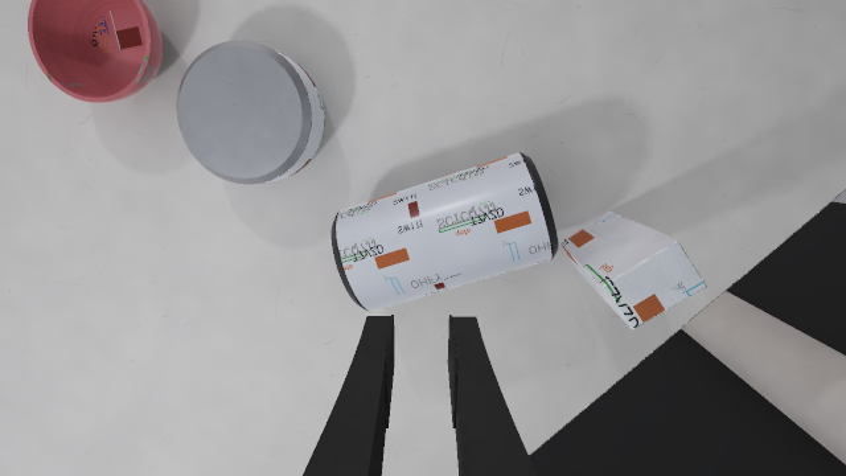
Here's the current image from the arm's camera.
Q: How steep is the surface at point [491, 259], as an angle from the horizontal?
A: 32°
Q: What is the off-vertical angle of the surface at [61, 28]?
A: 25°
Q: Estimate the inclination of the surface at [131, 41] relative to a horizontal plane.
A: 0°
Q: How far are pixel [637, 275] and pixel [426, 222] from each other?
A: 10.7 cm
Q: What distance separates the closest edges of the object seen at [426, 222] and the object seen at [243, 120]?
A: 4.0 cm
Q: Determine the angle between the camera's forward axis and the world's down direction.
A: 12°
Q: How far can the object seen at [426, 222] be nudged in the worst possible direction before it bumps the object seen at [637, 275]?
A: 0.9 cm
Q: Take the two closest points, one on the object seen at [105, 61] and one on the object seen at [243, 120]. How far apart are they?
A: 2.2 cm
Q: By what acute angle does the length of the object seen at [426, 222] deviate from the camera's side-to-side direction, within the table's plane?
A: 18°
